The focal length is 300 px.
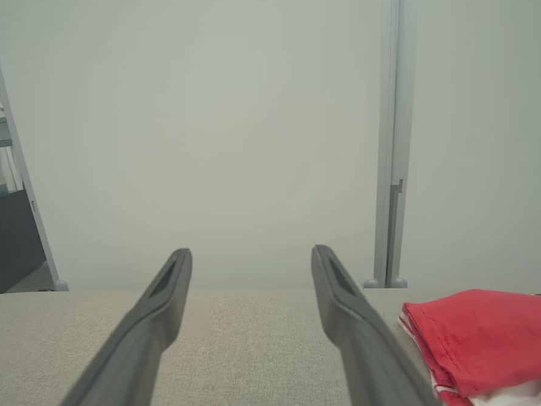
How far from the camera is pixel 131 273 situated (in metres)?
0.86

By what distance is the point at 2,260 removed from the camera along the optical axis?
1.33 meters

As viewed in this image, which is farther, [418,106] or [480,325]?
[418,106]

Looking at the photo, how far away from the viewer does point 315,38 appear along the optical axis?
0.68m

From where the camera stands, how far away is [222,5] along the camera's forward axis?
0.68 meters

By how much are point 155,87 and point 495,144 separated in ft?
2.58

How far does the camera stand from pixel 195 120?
749mm

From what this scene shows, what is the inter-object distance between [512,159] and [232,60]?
0.66 metres

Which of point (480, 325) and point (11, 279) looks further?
point (11, 279)

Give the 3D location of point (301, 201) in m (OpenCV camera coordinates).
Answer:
(0.078, -0.003, 0.767)

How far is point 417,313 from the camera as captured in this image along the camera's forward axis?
34.7 cm

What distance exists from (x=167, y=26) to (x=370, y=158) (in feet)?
1.84

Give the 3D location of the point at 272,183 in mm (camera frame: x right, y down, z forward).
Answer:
(3, -48, 765)

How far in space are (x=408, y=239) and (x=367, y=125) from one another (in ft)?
0.97

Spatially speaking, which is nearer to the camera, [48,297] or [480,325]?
[480,325]

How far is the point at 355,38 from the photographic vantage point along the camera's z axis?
0.67 metres

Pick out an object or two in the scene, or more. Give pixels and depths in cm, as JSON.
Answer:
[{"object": "computer tower", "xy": [0, 241], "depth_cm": 132.1}, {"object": "garment", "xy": [514, 344], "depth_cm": 28.2}]

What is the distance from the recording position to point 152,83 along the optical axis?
73.3cm
